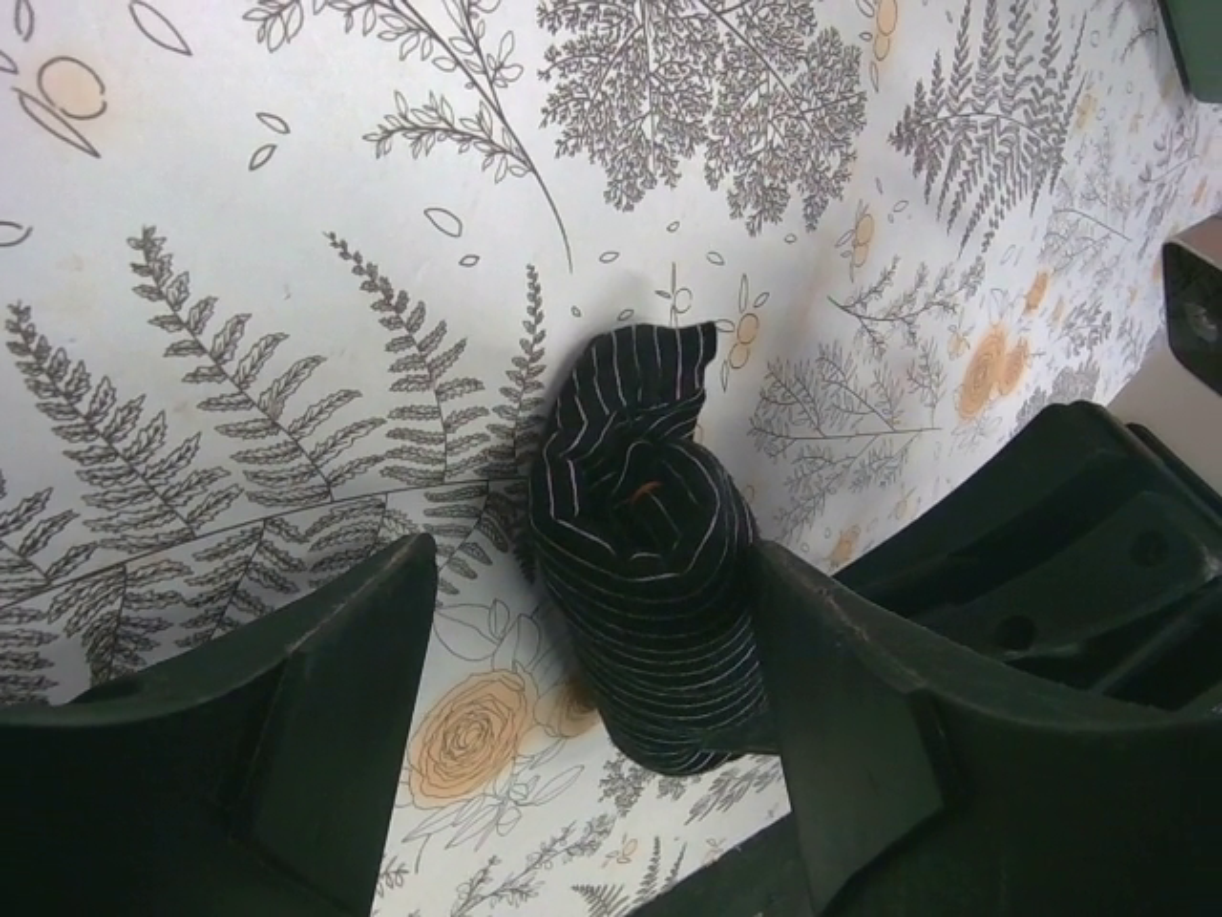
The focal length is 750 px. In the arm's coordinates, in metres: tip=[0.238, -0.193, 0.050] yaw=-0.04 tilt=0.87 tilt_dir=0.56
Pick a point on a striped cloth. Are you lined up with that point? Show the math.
Striped cloth: pixel (642, 526)
Where the gripper would land if lowered straight down: (489, 500)
Gap right in the image ≈ 0.023 m
Gap up in the image ≈ -0.004 m
Image right, in the arm's axes = (cos(yaw), sin(yaw)) = (cos(-0.04), sin(-0.04)) = (0.999, -0.040)
Image up, in the arm's axes = (-sin(yaw), cos(yaw)) = (0.040, 0.999)
Move = gap right · image right + gap up · image up = 0.023 · (0.999, -0.040) + (-0.004) · (0.040, 0.999) = (0.023, -0.005) m
Target = tip + move = (0.238, -0.193) + (0.023, -0.005) = (0.261, -0.198) m
Distance to move = √(0.023² + (-0.005)²) = 0.024 m
Lined up (within 0.02 m)? 0.024 ≥ 0.02, so no
